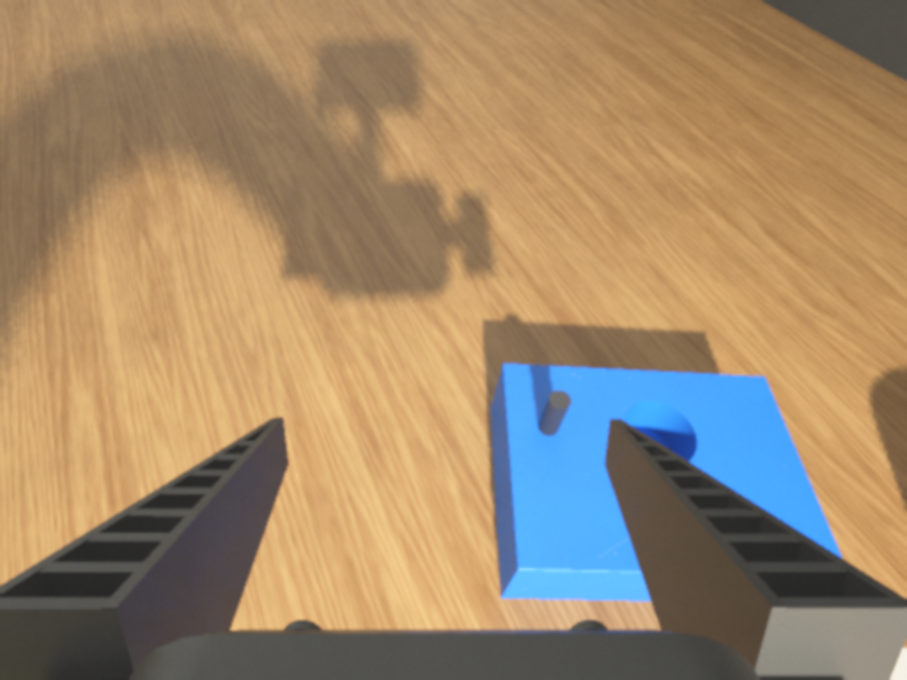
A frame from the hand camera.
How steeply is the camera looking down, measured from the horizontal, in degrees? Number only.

51

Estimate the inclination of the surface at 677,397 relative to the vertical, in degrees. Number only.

89

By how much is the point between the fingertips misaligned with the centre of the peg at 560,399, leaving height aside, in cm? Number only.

9.9

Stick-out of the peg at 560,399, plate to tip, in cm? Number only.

2.7

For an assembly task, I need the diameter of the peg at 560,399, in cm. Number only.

1.1

